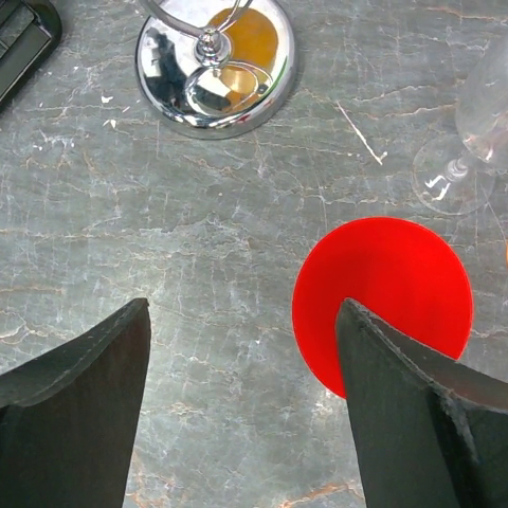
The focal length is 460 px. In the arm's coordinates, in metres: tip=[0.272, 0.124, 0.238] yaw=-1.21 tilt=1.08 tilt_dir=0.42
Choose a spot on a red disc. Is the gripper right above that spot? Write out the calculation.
Red disc: pixel (382, 261)
Where the gripper would land: (276, 327)
Gap right in the picture ≈ 0.059 m
Gap up in the picture ≈ 0.026 m
Picture right, in the arm's axes = (cos(yaw), sin(yaw)) = (cos(-1.21), sin(-1.21)) = (0.353, -0.936)
Picture up, in the arm's axes = (-sin(yaw), cos(yaw)) = (0.936, 0.353)
Move = gap right * picture right + gap up * picture up = 0.059 * (0.353, -0.936) + 0.026 * (0.936, 0.353) = (0.045, -0.046) m
Target = tip + move = (0.272, 0.124) + (0.045, -0.046) = (0.317, 0.078) m
Length of the move = sqrt(0.045^2 + (-0.046)^2) = 0.064 m
Lined up (within 0.02 m)? 0.064 >= 0.02, so no
